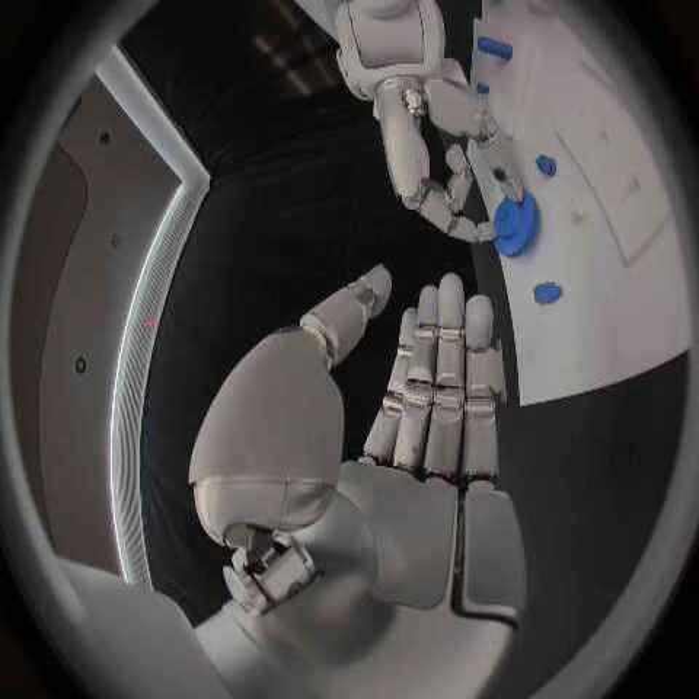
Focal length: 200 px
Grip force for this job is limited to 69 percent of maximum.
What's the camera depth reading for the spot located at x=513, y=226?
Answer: Depth: 164 mm.
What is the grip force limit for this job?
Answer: 69 percent of maximum
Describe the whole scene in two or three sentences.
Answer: A pale robot hand with jointed fingers fills the foreground, seen through a round wide-angle lens. Beyond it, a second robot hand reaches to a round blue part on a white table where several smaller blue pieces lie. The floor is dark, and a bright strip runs along the left side.
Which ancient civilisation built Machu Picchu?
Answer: The Inca
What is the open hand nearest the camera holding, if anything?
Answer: Nothing, it's empty
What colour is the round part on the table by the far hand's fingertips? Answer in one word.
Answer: Blue
